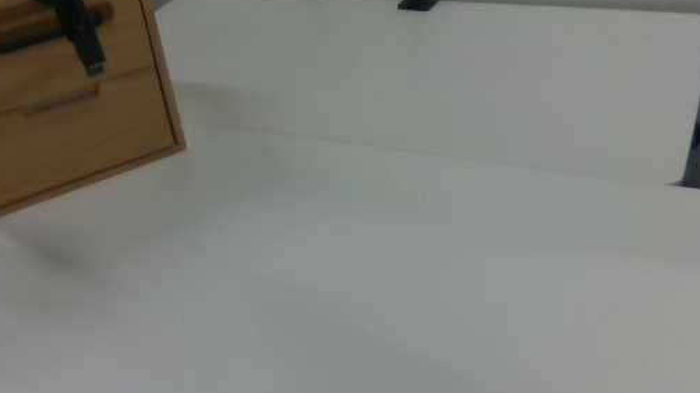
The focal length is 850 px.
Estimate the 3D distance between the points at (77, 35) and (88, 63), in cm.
4.6
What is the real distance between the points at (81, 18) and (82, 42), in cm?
2.9
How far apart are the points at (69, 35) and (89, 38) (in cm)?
3.9
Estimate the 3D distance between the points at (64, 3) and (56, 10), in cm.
3.8
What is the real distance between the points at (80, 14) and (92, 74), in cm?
9.1
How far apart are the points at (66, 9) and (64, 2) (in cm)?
1.1
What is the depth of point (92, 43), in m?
1.00
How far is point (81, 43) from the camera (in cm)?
99.7
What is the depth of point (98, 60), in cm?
102.7
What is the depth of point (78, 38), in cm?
99.0
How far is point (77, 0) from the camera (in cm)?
98.8
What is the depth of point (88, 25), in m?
0.99
